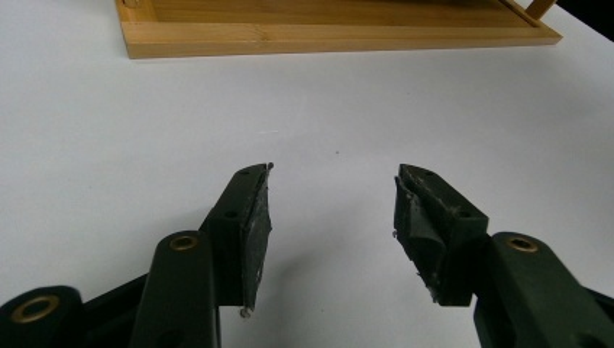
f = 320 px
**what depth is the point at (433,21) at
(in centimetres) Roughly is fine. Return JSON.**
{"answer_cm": 31}

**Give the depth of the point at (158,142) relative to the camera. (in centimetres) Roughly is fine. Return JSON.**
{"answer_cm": 15}

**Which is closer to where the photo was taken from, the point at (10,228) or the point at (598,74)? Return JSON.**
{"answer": "point at (10,228)"}

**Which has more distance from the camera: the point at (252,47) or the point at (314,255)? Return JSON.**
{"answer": "point at (252,47)"}

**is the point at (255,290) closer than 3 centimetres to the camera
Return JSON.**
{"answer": false}

